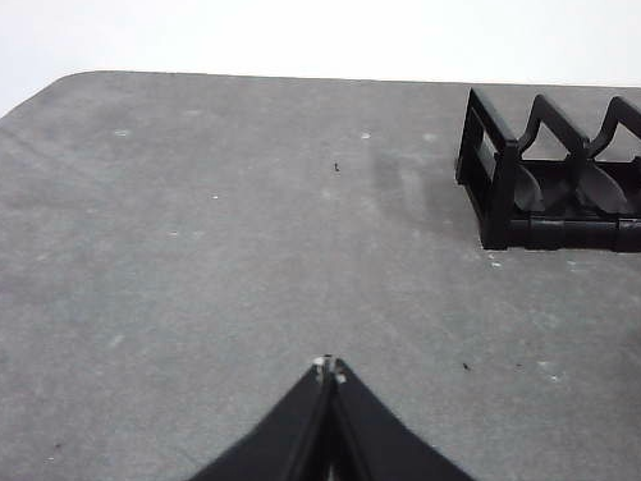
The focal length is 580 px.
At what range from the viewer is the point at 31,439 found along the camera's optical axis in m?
0.270

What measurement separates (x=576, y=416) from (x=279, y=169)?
0.329 metres

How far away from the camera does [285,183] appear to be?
1.645 ft

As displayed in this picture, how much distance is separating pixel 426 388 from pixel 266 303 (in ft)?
0.370

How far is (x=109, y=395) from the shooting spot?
0.293m

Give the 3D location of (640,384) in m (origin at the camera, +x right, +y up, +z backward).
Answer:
(0.169, -0.076, -0.303)

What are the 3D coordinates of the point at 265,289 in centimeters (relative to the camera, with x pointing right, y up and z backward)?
(-3.5, -3.2, -37.2)

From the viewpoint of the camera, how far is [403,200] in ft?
1.574

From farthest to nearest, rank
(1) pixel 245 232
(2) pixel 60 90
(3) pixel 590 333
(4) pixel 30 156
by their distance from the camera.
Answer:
(2) pixel 60 90, (4) pixel 30 156, (1) pixel 245 232, (3) pixel 590 333

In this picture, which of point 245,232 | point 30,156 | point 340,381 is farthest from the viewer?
point 30,156

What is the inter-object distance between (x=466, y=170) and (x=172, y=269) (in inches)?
10.42

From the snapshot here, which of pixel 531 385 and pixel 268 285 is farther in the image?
pixel 268 285

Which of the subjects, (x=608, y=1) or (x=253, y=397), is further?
(x=608, y=1)

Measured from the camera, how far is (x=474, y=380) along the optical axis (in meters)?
0.306

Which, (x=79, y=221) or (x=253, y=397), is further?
(x=79, y=221)

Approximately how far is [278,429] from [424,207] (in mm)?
389

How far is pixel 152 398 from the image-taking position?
0.292 m

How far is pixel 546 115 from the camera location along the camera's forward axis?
0.458 m

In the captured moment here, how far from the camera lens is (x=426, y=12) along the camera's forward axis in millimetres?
725

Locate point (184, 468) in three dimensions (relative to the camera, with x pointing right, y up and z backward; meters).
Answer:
(-0.060, -0.102, -0.257)

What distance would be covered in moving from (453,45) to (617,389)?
0.551 meters

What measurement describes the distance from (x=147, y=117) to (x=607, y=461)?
54.2 centimetres

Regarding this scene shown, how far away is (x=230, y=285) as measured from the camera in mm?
374
